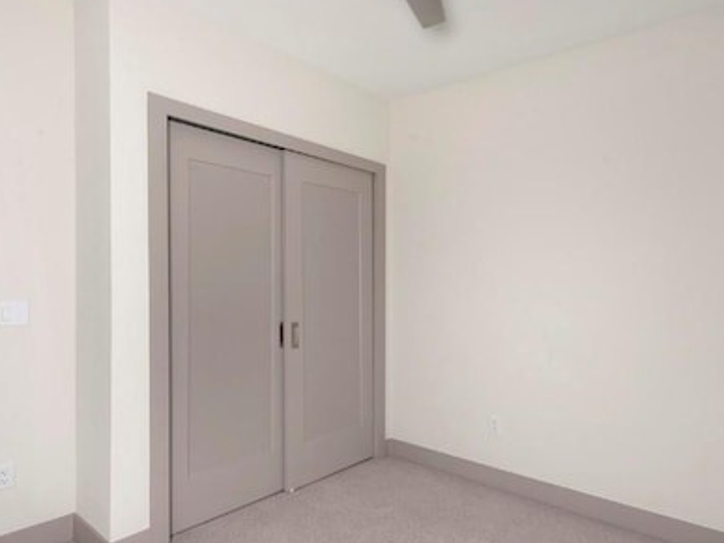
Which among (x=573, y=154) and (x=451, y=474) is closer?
(x=573, y=154)

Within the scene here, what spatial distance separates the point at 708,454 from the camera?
2.25 meters

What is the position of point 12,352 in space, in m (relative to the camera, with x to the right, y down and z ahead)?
(-1.58, 0.38, 2.44)

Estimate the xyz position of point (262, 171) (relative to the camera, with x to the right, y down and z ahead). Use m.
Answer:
(-0.56, -0.58, 3.02)

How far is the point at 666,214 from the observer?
2.42 meters

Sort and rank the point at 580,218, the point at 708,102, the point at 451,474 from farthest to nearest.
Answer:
1. the point at 451,474
2. the point at 580,218
3. the point at 708,102

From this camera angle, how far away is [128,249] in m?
2.40

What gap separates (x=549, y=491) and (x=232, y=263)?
2241 millimetres

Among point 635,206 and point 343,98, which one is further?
point 343,98

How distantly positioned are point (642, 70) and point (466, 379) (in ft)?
6.76

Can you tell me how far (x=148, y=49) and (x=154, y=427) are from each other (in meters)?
1.78

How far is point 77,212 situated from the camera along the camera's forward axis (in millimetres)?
2606

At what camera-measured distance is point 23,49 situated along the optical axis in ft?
8.26

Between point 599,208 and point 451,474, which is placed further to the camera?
point 451,474

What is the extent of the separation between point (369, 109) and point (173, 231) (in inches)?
67.3

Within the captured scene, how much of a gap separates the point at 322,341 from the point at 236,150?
4.26 ft

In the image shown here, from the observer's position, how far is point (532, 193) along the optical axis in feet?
9.67

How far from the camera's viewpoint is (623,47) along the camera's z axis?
2598 millimetres

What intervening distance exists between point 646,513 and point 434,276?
1.86 m

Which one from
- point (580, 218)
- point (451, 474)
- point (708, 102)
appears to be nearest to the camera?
point (708, 102)

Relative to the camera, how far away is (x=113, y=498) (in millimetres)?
2320

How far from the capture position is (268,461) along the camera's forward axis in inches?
119

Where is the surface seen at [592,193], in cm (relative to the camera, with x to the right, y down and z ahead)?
(129, -43, 269)
